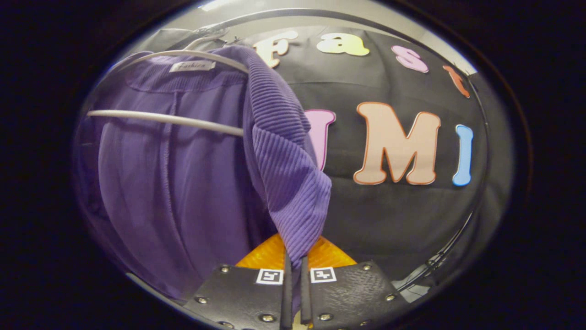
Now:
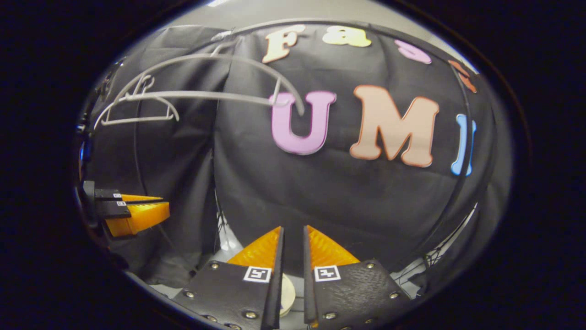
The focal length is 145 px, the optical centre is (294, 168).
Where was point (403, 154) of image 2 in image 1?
[408, 175]
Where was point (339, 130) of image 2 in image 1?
[340, 155]
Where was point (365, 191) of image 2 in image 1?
[370, 217]
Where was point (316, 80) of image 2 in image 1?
[311, 96]
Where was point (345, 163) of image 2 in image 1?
[349, 190]
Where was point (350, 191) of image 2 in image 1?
[355, 218]
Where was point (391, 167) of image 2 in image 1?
[396, 189]
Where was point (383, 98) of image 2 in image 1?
[388, 116]
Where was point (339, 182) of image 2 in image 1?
[342, 211]
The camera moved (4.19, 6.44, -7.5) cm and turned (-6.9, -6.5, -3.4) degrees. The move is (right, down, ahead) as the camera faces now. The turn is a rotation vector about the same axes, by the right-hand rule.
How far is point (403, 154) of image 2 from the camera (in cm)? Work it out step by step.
Same point in image 1: (408, 175)
Lens distortion: too large to triangulate
Estimated depth ≈ 42.5 cm
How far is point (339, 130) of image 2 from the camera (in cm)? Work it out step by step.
Same point in image 1: (340, 155)
Lens distortion: too large to triangulate
Estimated depth ≈ 50.5 cm
